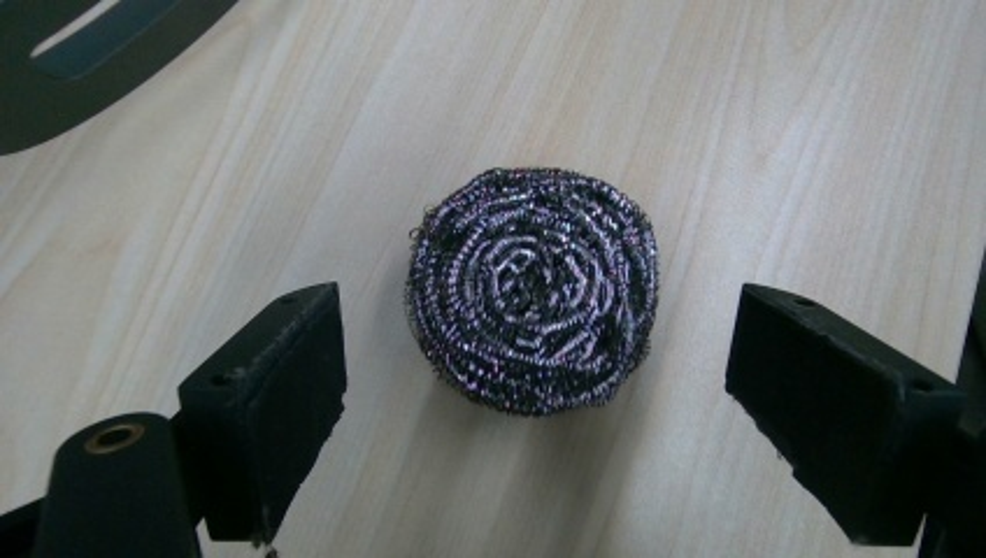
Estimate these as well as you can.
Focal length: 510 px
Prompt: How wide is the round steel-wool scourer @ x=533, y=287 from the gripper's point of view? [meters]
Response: Something like 0.054 meters.

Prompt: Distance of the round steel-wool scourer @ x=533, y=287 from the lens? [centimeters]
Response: I'd say 10.4 centimeters.

